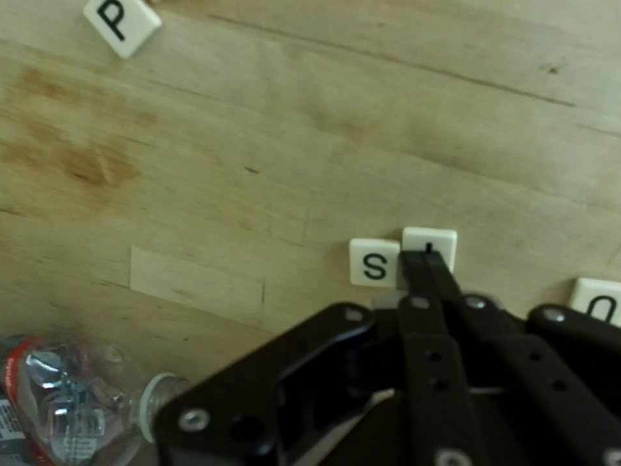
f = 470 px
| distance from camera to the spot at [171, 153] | 176 mm. |
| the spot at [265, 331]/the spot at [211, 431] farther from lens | The spot at [265, 331]. |
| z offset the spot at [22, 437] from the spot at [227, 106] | 39 mm. |
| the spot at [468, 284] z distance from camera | 175 mm. |
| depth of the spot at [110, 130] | 177 mm. |
